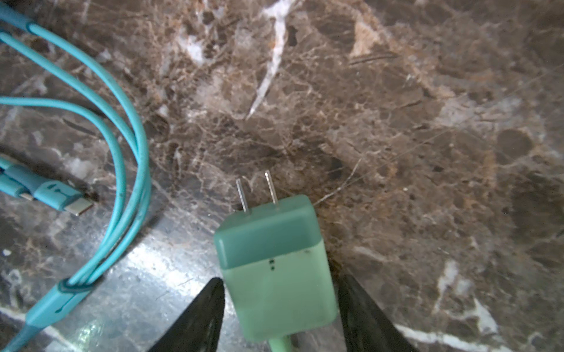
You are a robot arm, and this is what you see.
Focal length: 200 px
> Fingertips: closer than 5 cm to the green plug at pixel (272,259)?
yep
